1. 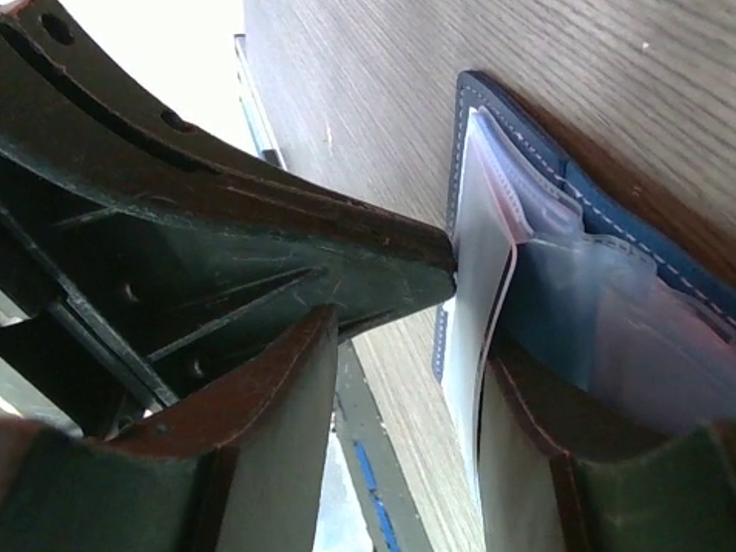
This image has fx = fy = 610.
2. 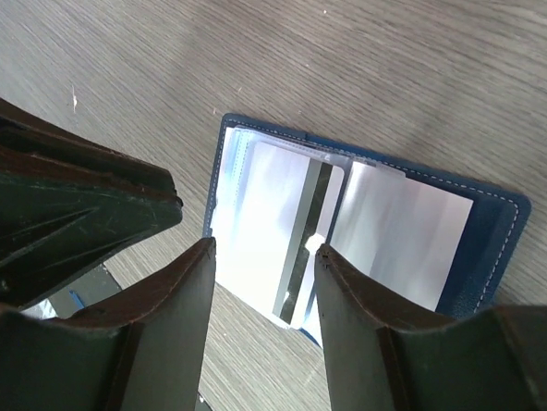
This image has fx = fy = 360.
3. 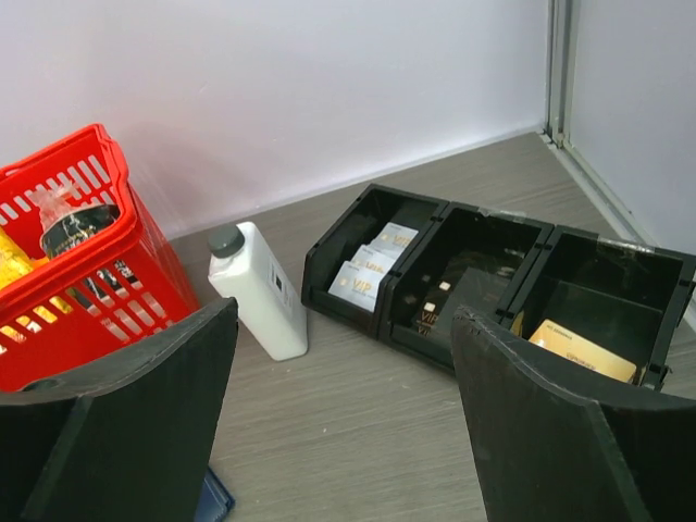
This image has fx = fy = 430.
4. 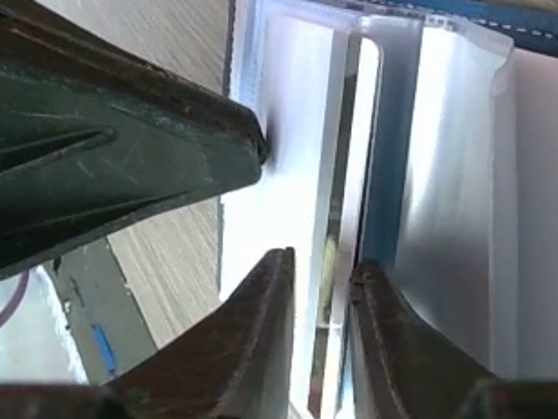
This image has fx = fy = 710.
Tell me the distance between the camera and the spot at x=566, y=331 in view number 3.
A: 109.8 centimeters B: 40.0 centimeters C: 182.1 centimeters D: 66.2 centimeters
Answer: B: 40.0 centimeters
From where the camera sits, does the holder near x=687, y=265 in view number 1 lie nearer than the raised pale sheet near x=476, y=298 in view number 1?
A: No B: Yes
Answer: B: Yes
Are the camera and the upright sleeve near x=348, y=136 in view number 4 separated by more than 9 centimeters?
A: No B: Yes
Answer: B: Yes
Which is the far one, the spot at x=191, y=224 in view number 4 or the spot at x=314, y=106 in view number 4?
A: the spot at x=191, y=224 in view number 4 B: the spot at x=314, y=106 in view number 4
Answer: A: the spot at x=191, y=224 in view number 4
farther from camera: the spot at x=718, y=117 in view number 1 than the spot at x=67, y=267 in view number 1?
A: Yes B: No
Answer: B: No
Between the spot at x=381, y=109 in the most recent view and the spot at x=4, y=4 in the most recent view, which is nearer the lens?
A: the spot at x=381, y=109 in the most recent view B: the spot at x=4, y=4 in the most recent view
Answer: A: the spot at x=381, y=109 in the most recent view
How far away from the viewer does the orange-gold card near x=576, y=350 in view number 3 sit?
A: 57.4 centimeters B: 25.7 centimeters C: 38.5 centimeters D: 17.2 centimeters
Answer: C: 38.5 centimeters
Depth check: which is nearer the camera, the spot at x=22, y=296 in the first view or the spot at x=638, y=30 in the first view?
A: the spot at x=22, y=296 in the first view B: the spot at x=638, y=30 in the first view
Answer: B: the spot at x=638, y=30 in the first view
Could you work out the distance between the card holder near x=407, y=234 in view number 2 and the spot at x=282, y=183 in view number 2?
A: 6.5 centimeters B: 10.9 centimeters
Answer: A: 6.5 centimeters
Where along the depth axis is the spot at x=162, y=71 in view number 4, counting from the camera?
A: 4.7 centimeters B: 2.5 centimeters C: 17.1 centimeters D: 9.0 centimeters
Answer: C: 17.1 centimeters
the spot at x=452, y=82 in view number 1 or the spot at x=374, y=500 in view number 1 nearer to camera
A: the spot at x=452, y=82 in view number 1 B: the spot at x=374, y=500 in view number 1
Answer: A: the spot at x=452, y=82 in view number 1
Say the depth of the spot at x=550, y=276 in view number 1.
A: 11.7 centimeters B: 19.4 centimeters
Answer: A: 11.7 centimeters
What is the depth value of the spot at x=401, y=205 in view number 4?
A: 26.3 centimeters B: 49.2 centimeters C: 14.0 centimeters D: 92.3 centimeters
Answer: C: 14.0 centimeters
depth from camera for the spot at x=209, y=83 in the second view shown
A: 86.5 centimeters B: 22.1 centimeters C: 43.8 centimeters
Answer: B: 22.1 centimeters
